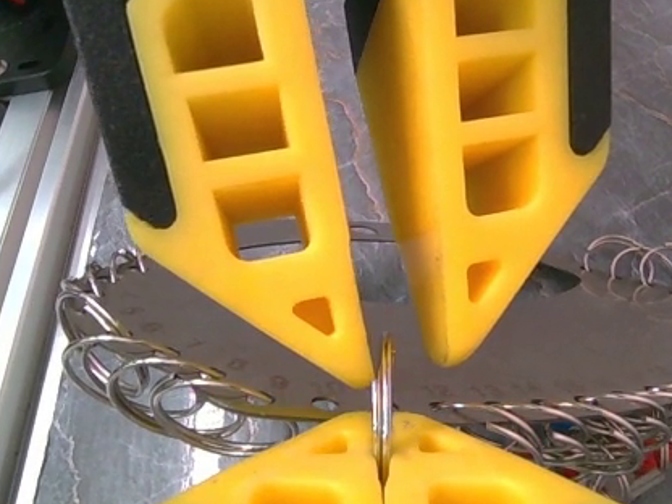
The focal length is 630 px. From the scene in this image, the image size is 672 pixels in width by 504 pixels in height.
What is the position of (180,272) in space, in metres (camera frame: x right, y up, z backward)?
(-0.019, -0.002, -0.079)

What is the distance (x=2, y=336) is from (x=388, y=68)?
0.208 meters

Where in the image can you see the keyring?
(590,398)

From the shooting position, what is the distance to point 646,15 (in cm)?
27.4

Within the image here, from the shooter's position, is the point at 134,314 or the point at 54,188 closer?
the point at 134,314

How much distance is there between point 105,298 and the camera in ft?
0.416

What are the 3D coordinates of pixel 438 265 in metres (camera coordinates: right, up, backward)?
(0.014, -0.002, -0.086)

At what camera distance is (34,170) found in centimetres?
29.4

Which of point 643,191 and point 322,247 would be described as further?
point 643,191

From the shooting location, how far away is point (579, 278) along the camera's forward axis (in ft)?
0.662

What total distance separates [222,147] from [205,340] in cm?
4.5

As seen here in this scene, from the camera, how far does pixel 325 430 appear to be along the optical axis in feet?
0.280

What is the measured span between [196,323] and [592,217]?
15.6 centimetres

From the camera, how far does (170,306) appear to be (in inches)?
4.97

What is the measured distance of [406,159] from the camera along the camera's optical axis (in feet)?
0.309

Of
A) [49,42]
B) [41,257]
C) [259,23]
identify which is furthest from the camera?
[49,42]

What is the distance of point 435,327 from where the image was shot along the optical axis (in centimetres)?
9.4
